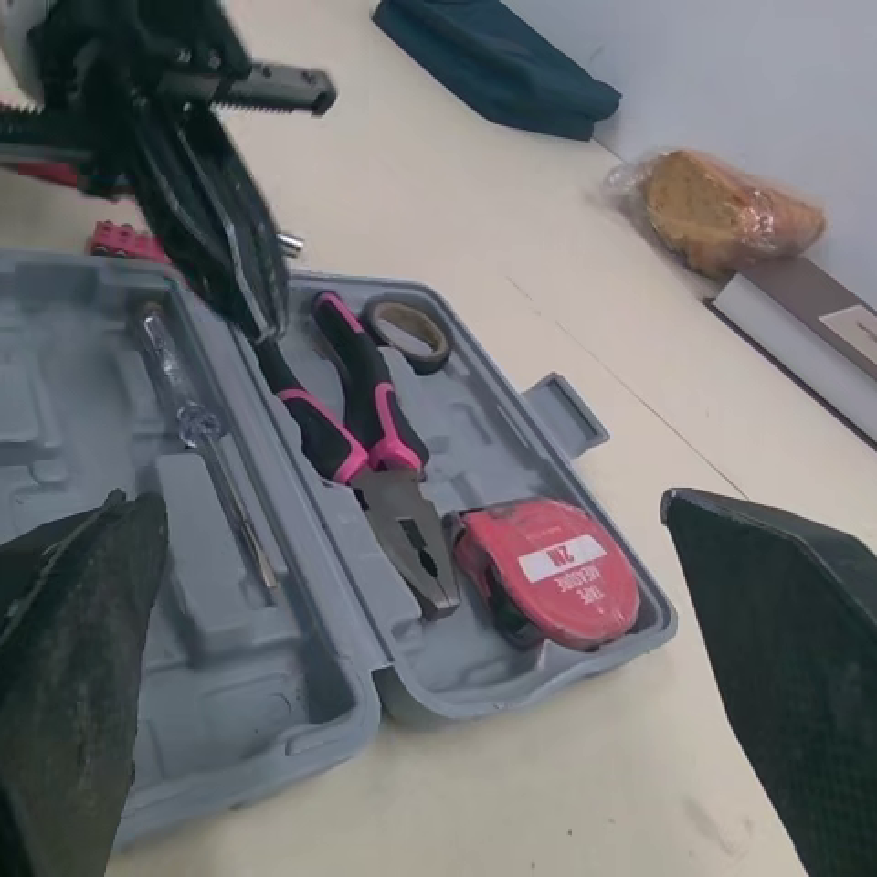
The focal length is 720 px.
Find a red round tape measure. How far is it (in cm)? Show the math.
Location: (549, 570)
Endpoints: (506, 504), (598, 645)
Span in pixels = √((598 - 506)² + (645 - 504)²) = 168 px
True span ≈ 5.7 cm
Distance = focal length · true span / span in pixels = 720 · 5.7 / 168 = 24.4 cm
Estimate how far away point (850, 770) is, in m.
0.06
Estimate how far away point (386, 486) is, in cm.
24.7
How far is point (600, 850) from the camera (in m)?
0.20
